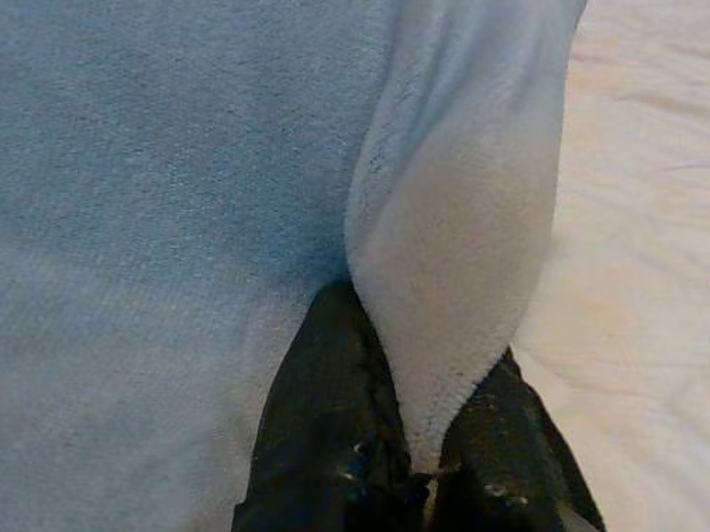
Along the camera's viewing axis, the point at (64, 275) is 86 millimeters out.
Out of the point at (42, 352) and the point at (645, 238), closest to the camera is the point at (42, 352).
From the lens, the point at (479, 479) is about 59 millimeters away.
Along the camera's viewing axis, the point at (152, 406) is 85 millimeters out.
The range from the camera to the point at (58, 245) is 86 millimeters.
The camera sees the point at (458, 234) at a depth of 79 millimeters.
